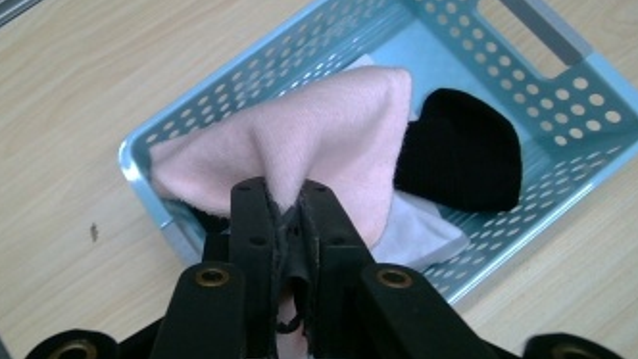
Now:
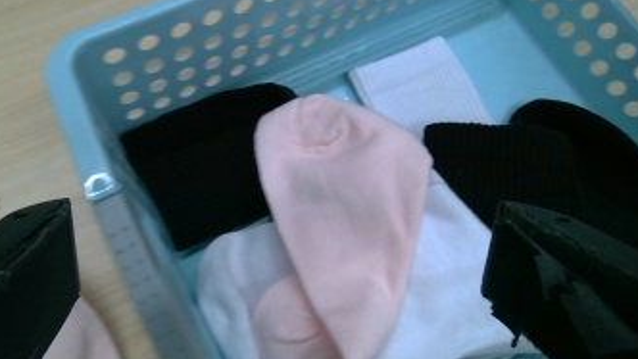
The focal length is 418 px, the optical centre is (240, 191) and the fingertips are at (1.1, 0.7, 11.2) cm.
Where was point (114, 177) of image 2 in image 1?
[169, 213]
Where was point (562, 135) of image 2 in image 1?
[445, 121]
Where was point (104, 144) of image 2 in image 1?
[160, 197]
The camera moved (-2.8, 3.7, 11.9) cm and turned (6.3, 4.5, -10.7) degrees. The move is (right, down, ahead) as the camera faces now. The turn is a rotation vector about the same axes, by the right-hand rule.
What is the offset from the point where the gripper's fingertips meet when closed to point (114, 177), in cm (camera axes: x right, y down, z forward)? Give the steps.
In image 1: (169, 213)
Lens distortion: small
Corrected for the turn = (169, 213) rotated by (-6.3, -4.5, 10.7) degrees = (127, 243)
Parallax in y = 243 − 177 = 66 px
Pixels from centre = 243 − 191 = 52 px
Depth = (focal length × move down − pixels from centre × move ahead) ÷ parallax = (418 × 3.7 − 52 × 11.9) ÷ 66 = (1546.6 − 618.8) ÷ 66 = 927.8 ÷ 66 = 14.1 cm
Right of the camera = (x − centre x) × depth ÷ focal length = (114 − 240) × 14.1 ÷ 418 = -4.3 cm
Down from the camera = (y − centre y) × depth ÷ focal length = (177 − 191) × 14.1 ÷ 418 = -0.5 cm
Offset = (right, down, depth) − fingertips = (-4.3, -0.5, 14.1) − (1.1, 0.7, 11.2) = (-5.4, -1.2, 2.9) cm
Between the fingers? no
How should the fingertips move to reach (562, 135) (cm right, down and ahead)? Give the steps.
In image 1: (445, 121)
Lens distortion: small
Corrected for the turn = (445, 121) rotated by (-6.3, -4.5, 10.7) degrees = (409, 203)
Parallax in x = 409 − 562 = -153 px
Pixels from centre = 409 − 240 = 169 px
Depth = (focal length × move right − pixels from centre × move ahead) ÷ parallax = (418 × (-2.8) − 169 × 11.9) ÷ (-153) = (-1170.4 − 2011.1) ÷ (-153) = -3181.5 ÷ (-153) = 20.8 cm
Right of the camera ≈ 16.2 cm
Down from the camera ≈ -2.8 cm
Offset = (right, down, depth) − fingertips = (16.2, -2.8, 20.8) − (1.1, 0.7, 11.2) = (15.1, -3.5, 9.6) cm
Between the fingers? no
